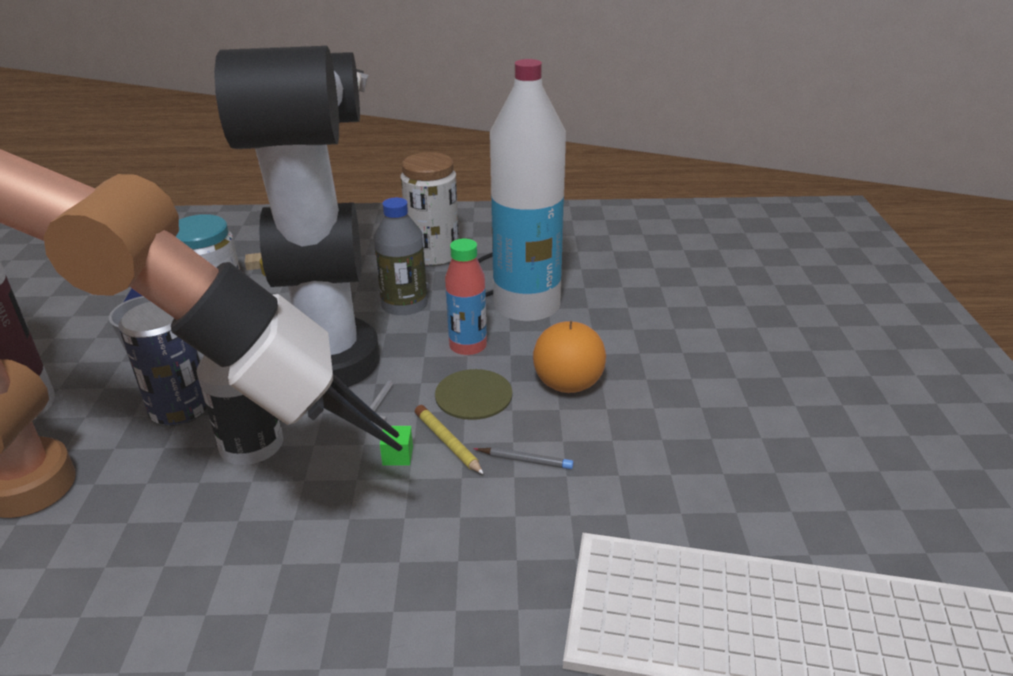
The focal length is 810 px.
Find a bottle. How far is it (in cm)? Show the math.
Position in the image: (465, 299)
Edge pixels: (446, 297), (485, 296)
Apparent size = sqrt((485 - 446)^2 + (297 - 296)^2) = 39 px
Real size: about 4.5 cm
Distance = focal length * real size / apparent size = 810 * 4.5 / 39 = 93.5 cm
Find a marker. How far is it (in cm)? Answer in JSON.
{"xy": [448, 438], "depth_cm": 82.5}
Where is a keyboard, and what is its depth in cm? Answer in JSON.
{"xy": [772, 617], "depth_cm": 64.2}
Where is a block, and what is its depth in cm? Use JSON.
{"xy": [252, 261], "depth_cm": 113.9}
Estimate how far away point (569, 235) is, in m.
1.22
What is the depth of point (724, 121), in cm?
328.1
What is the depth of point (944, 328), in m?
1.00
